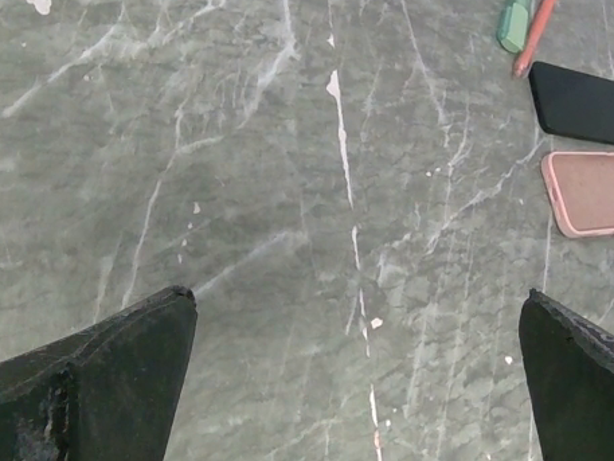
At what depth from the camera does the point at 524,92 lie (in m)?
0.50

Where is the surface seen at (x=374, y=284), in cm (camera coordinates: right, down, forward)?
(4.4, 3.4, 37.0)

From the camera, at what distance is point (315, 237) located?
36.0 cm

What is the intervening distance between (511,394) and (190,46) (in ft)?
1.02

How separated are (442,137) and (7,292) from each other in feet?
0.99

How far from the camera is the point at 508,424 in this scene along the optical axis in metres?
0.38

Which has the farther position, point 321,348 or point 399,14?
point 399,14

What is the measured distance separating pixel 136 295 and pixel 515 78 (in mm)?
369

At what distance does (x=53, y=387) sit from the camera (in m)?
0.09

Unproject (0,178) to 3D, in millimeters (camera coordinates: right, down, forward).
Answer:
(-144, -25, 295)

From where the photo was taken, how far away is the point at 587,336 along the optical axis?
3.95 inches

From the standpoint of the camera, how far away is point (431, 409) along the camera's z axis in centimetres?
36.1

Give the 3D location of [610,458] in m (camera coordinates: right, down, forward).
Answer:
(0.047, 0.036, 0.084)

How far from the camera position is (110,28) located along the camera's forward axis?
0.34 metres

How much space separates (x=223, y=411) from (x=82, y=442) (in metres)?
0.22

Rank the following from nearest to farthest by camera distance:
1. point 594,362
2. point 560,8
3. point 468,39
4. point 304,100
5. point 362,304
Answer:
point 594,362
point 362,304
point 304,100
point 468,39
point 560,8

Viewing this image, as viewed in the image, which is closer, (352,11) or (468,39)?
(352,11)

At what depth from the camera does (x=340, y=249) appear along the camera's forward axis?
0.37 metres

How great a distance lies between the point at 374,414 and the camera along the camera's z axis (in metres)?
0.34

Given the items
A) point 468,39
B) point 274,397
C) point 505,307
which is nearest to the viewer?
point 274,397

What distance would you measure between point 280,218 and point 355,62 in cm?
13.9

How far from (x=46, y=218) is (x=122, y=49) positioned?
10.8 cm

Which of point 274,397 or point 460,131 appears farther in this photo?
point 460,131
